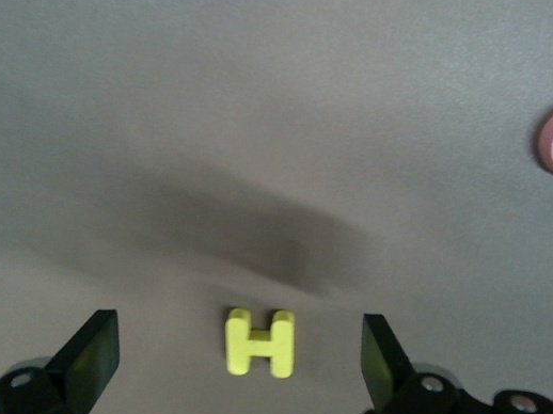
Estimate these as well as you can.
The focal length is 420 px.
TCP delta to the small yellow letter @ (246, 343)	right 1 millimeter, down 14 millimeters, forward 19 millimeters
